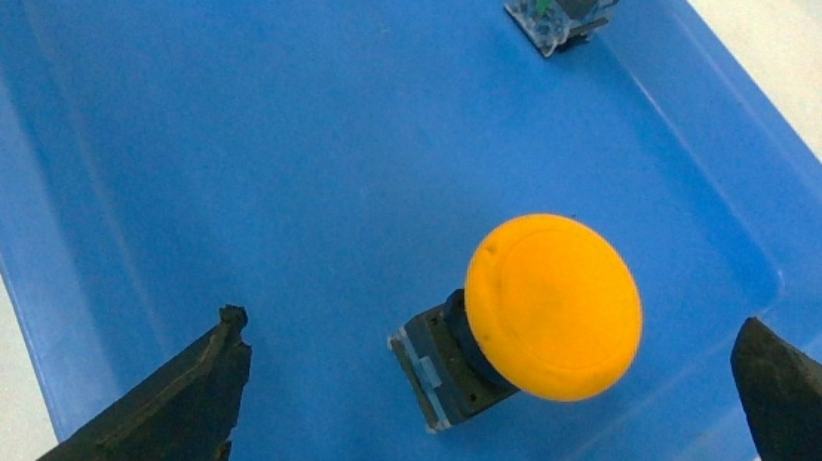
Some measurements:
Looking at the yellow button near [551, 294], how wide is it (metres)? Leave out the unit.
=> 0.037
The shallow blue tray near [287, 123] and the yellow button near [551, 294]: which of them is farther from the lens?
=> shallow blue tray
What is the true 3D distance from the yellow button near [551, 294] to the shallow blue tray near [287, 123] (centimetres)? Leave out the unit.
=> 12.3
